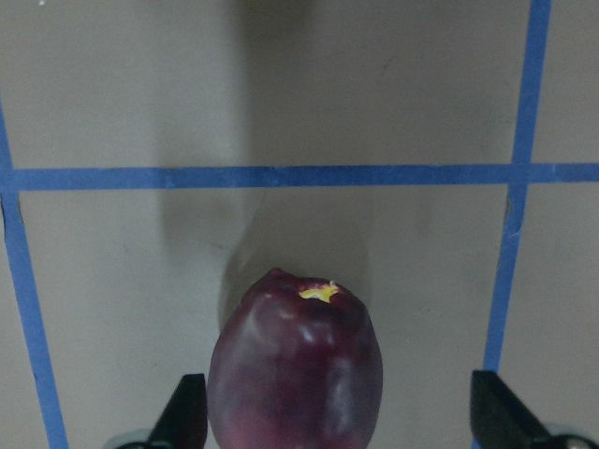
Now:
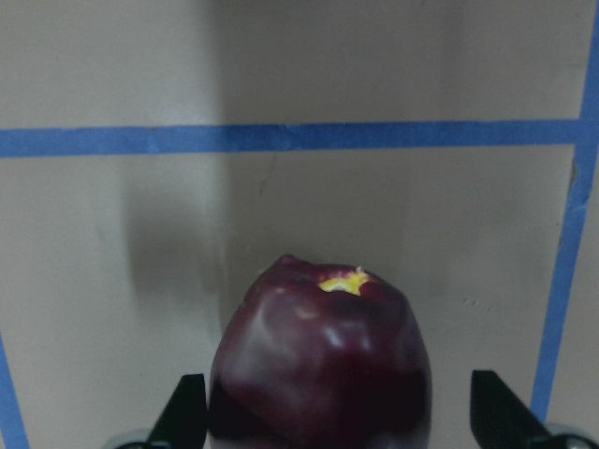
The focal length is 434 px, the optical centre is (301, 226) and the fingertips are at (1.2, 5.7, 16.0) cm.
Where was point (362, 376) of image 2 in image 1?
[327, 364]
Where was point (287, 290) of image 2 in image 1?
[274, 296]
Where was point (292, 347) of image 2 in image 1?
[275, 339]
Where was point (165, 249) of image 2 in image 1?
[177, 261]
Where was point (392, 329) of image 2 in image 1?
[352, 330]
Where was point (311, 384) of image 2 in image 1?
[288, 370]
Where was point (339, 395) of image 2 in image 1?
[309, 379]
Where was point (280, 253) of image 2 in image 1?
[269, 266]
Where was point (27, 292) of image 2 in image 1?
[67, 295]
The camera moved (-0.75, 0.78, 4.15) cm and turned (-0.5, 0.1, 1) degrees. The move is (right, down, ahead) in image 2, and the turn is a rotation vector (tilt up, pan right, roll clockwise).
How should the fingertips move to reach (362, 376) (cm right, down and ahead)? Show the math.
In image 1: (327, 364)
Lens distortion: small
Corrected for the turn = (327, 364) rotated by (0.5, -0.1, -1) degrees = (329, 359)
Parallax in x = 329 − 362 = -33 px
Pixels from centre = 329 − 301 = 28 px
Depth = (focal length × move right − pixels from centre × move ahead) / parallax = (434 × (-0.75) − 28 × 4.15) / (-33) = (-325.5 − 116.2) / (-33) = -441.7 / (-33) = 13.4 cm
Right of the camera = (x − centre x) × depth / focal length = (362 − 301) × 13.4 / 434 = 1.9 cm
Down from the camera = (y − centre y) × depth / focal length = (376 − 226) × 13.4 / 434 = 4.6 cm
From the fingertips = (right, down, depth) − fingertips = (1.9, 4.6, 13.4) − (1.2, 5.7, 16.0) = (0.7, -1.1, -2.6) cm
Between the fingers? maybe
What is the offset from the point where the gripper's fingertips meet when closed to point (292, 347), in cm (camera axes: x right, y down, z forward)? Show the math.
In image 1: (275, 339)
Lens distortion: small
Corrected for the turn = (275, 339) rotated by (0.5, -0.1, -1) degrees = (276, 335)
Parallax in x = 276 − 292 = -16 px
Pixels from centre = 276 − 301 = -25 px
Depth = (focal length × move right − pixels from centre × move ahead) / parallax = (434 × (-0.75) − (-25) × 4.15) / (-16) = (-325.5 − (-103.75)) / (-16) = -221.75 / (-16) = 13.9 cm
Right of the camera = (x − centre x) × depth / focal length = (292 − 301) × 13.9 / 434 = -0.3 cm
Down from the camera = (y − centre y) × depth / focal length = (347 − 226) × 13.9 / 434 = 3.9 cm
From the fingertips = (right, down, depth) − fingertips = (-0.3, 3.9, 13.9) − (1.2, 5.7, 16.0) = (-1.5, -1.8, -2.1) cm
Between the fingers? no
